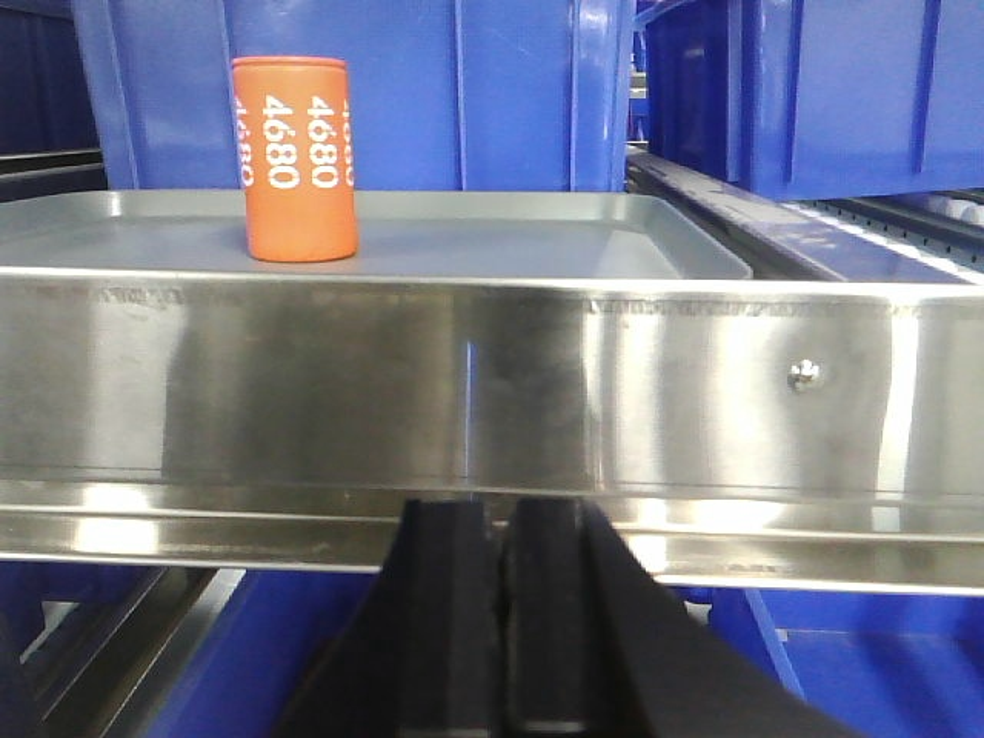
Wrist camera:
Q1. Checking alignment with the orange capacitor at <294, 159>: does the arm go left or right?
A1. left

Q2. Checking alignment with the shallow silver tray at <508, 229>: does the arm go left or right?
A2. right

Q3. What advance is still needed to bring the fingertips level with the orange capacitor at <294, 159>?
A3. about 21 cm

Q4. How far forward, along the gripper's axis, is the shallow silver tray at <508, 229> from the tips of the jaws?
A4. about 31 cm

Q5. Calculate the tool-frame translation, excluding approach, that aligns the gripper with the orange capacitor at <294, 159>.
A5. left by 8 cm and up by 3 cm

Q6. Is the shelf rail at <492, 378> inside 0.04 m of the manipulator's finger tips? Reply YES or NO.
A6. NO

